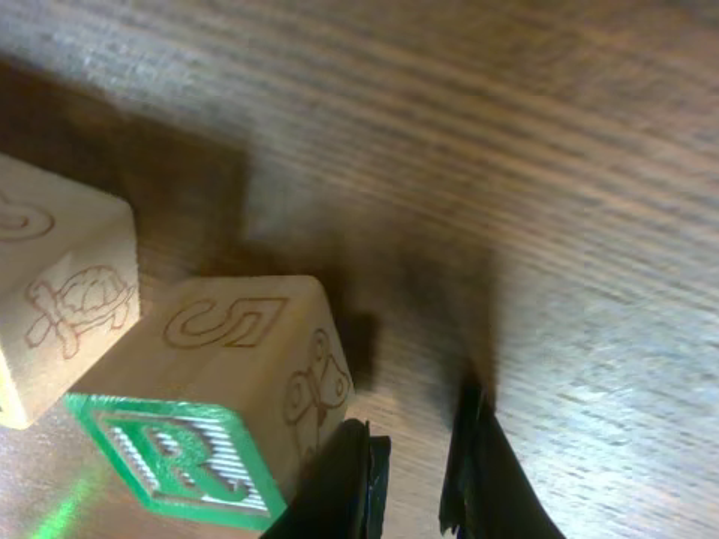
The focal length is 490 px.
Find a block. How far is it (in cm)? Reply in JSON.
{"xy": [207, 404], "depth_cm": 6.4}
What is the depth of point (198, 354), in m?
0.072
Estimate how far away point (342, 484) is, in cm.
6.6
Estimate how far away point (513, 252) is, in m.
0.074
